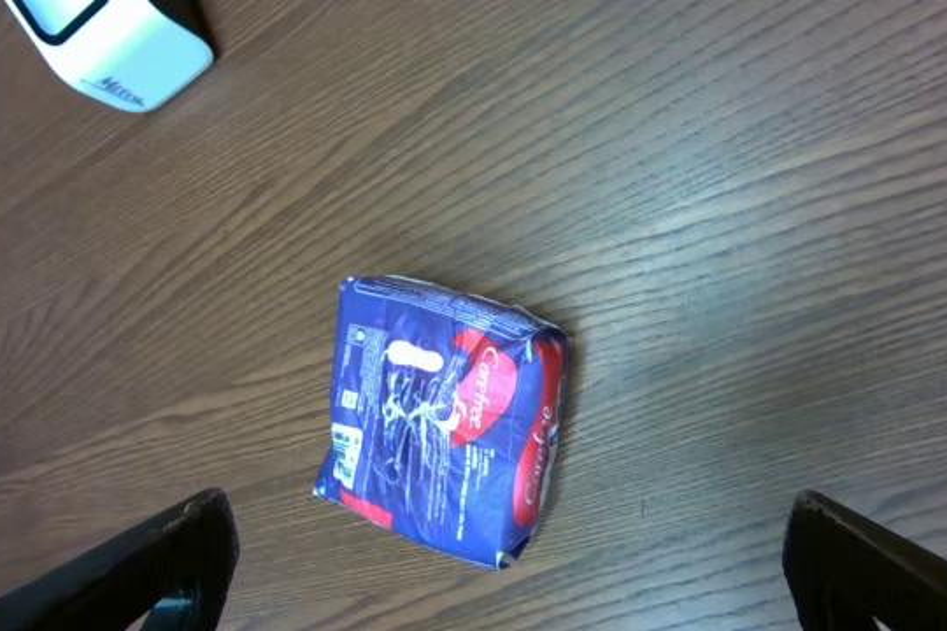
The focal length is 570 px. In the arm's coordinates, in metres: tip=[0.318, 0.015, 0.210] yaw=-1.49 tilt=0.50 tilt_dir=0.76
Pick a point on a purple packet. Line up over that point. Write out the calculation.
Purple packet: at (448, 358)
Spot straight below the gripper: (643, 362)
Gap right in the image ~ -0.086 m
Gap up in the image ~ 0.005 m
Image right, in the arm's axes = (cos(yaw), sin(yaw)) = (cos(-1.49), sin(-1.49)) = (0.081, -0.997)
Image up, in the arm's axes = (-sin(yaw), cos(yaw)) = (0.997, 0.081)
Move = gap right * image right + gap up * image up = -0.086 * (0.081, -0.997) + 0.005 * (0.997, 0.081) = (-0.002, 0.086) m
Goal = tip + move = (0.318, 0.015) + (-0.002, 0.086) = (0.316, 0.101) m
Length of the move = sqrt((-0.002)**2 + 0.086**2) = 0.086 m
Lined up already (within 0.02 m)? 0.086 >= 0.02, so no
